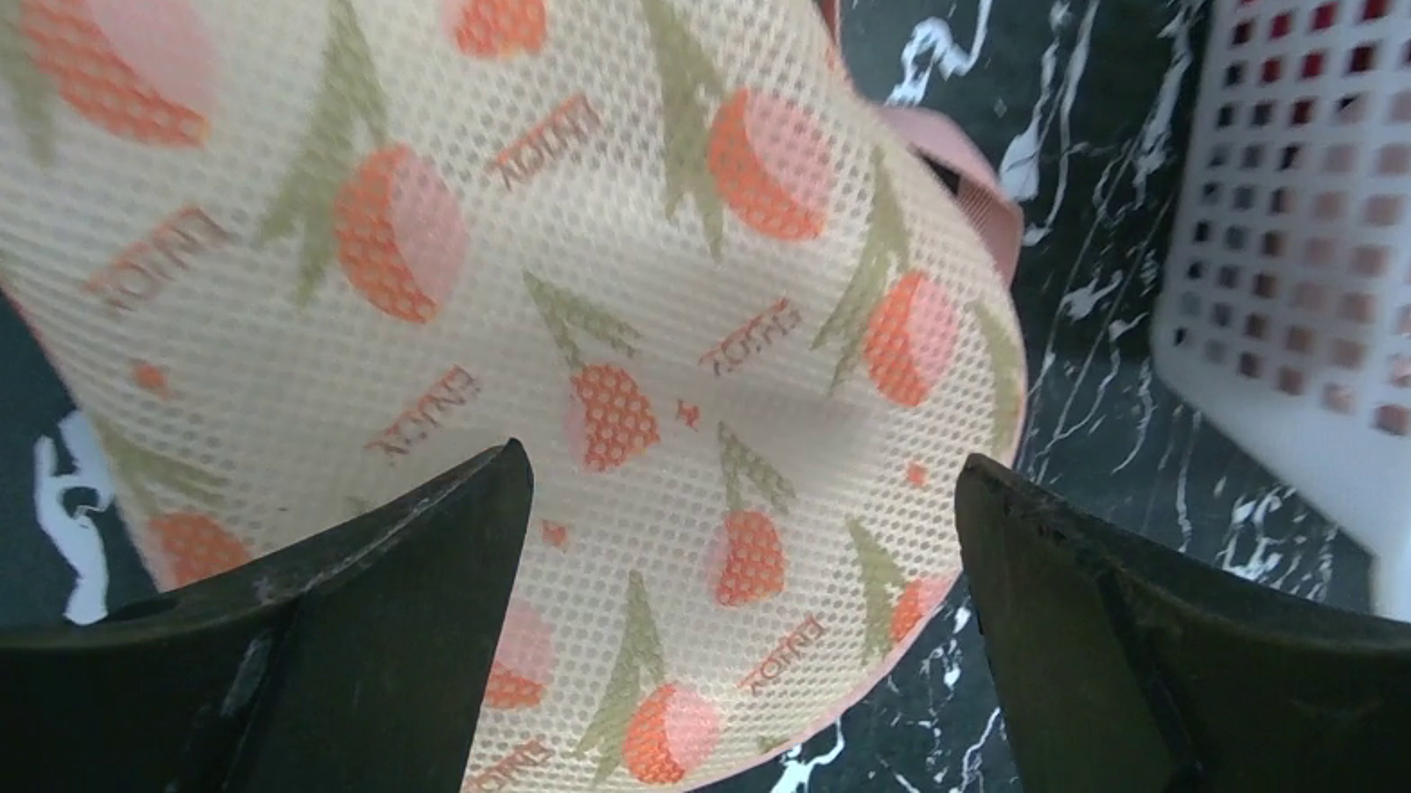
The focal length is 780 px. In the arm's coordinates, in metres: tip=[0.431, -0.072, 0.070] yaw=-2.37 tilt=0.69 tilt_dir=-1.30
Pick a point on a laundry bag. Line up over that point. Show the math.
Laundry bag: pixel (457, 189)
Where the gripper would land: (717, 444)
Gap right in the picture ≈ -0.045 m
Gap up in the picture ≈ 0.054 m
Picture right, in the arm's axes = (cos(yaw), sin(yaw)) = (cos(-2.37), sin(-2.37)) = (-0.717, -0.697)
Picture up, in the arm's axes = (-sin(yaw), cos(yaw)) = (0.697, -0.717)
Move = gap right × picture right + gap up × picture up = -0.045 × (-0.717, -0.697) + 0.054 × (0.697, -0.717) = (0.070, -0.007) m
Target = tip + move = (0.431, -0.072) + (0.070, -0.007) = (0.501, -0.079) m
Distance to move = √(0.070² + (-0.007)²) = 0.070 m
Lined up already (within 0.02 m)? 0.070 ≥ 0.02, so no
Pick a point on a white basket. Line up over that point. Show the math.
White basket: pixel (1347, 254)
Where the gripper would land: (717, 444)
Gap right in the picture ≈ 0.133 m
Gap up in the picture ≈ 0.036 m
Picture right, in the arm's axes = (cos(yaw), sin(yaw)) = (cos(-2.37), sin(-2.37)) = (-0.717, -0.697)
Picture up, in the arm's axes = (-sin(yaw), cos(yaw)) = (0.697, -0.717)
Move = gap right × picture right + gap up × picture up = 0.133 × (-0.717, -0.697) + 0.036 × (0.697, -0.717) = (-0.070, -0.119) m
Target = tip + move = (0.431, -0.072) + (-0.070, -0.119) = (0.361, -0.191) m
Distance to move = √((-0.070)² + (-0.119)²) = 0.138 m
Lined up already (within 0.02 m)? 0.138 ≥ 0.02, so no
